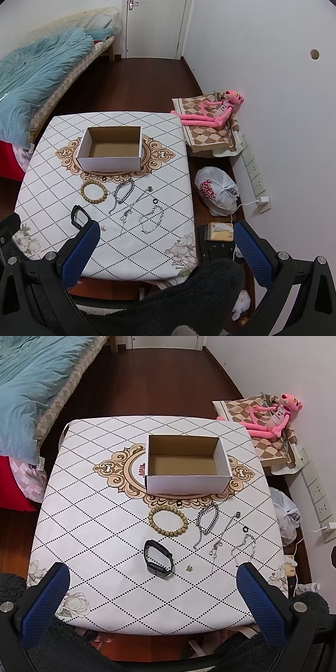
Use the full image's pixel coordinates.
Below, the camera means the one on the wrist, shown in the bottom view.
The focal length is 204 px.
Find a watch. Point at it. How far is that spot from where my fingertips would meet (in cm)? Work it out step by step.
Where the fingertips would meet: pixel (151, 557), depth ≈ 13.1 cm
Watch: pixel (158, 559), depth ≈ 39.4 cm
Ahead = object depth - fingertip depth = 39.4 - 13.1 = 26.3 cm
Right of the fingertips ≈ 1.5 cm
Down from the fingertips ≈ 7.5 cm
Straight-line distance = √(ahead² + right² + down²) = √(26.3² + 1.5² + 7.5²) = 27.4 cm
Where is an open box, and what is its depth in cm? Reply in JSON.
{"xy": [187, 478], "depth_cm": 40.9}
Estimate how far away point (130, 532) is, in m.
0.422
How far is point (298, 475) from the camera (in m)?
0.811
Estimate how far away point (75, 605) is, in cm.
34.6
